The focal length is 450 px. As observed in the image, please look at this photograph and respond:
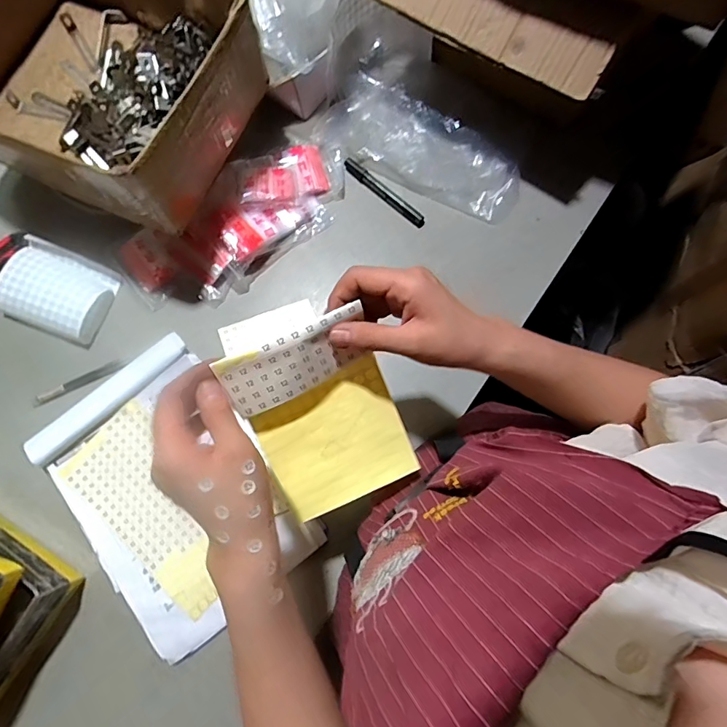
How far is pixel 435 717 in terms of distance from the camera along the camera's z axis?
0.712ft

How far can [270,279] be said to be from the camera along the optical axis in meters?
0.60

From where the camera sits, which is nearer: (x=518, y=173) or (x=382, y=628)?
(x=382, y=628)

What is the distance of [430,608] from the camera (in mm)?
256

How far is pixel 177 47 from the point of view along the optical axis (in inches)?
19.36

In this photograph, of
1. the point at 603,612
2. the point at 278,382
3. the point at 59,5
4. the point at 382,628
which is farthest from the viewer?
the point at 59,5

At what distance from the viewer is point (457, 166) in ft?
2.04

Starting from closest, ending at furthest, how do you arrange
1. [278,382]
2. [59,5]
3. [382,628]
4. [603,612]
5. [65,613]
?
[603,612], [382,628], [278,382], [65,613], [59,5]

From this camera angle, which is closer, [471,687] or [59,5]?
[471,687]

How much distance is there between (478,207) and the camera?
0.61 meters

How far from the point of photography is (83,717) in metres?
0.49

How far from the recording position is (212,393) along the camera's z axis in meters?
0.34

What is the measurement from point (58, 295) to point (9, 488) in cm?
24.0

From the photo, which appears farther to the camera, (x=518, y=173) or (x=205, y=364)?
(x=518, y=173)

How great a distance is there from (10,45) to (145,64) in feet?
0.62

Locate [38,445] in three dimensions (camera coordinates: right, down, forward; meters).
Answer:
(-0.382, 0.096, 0.531)

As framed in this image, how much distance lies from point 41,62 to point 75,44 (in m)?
0.05

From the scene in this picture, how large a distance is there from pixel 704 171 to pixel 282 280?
82.0 cm

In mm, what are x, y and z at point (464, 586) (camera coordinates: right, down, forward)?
(57, 125, 253)

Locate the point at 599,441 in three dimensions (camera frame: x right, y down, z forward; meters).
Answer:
(0.205, 0.067, 0.391)

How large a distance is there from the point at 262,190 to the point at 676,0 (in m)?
0.48

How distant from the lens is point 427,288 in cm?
33.1

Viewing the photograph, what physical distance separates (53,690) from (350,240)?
0.63m
